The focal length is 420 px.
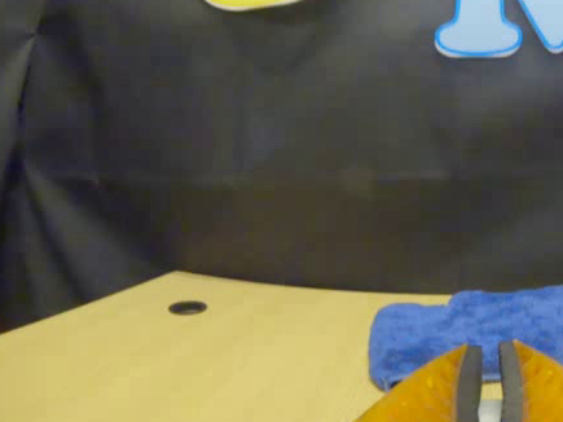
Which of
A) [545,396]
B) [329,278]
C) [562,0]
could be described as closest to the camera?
[545,396]

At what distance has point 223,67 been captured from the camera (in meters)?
0.67

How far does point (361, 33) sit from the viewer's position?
55.6cm

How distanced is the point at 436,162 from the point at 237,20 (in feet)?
1.45

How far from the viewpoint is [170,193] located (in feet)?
2.52

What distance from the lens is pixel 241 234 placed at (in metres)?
0.71

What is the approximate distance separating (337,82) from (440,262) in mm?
339

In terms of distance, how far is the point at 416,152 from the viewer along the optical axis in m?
0.55

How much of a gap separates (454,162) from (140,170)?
1.940 feet

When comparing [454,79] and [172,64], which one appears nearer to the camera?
[454,79]

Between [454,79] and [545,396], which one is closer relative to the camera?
[545,396]

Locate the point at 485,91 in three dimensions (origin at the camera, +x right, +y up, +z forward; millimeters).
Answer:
(272, 188, 486)

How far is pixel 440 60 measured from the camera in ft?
1.66

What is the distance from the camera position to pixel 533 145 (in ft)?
1.54

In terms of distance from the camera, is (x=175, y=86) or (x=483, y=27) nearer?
(x=483, y=27)

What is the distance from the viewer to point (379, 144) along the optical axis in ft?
1.87

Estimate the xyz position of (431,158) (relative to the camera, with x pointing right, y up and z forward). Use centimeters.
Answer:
(20.8, 8.3, 53.9)

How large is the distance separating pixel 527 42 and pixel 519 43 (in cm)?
1.5

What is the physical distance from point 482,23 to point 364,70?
0.19m

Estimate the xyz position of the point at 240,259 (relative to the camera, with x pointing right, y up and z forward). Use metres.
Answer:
(-0.077, -0.094, 0.719)

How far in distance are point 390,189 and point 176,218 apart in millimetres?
416

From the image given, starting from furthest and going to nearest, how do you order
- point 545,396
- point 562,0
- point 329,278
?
point 329,278
point 562,0
point 545,396

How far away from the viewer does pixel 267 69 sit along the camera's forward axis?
0.63 metres
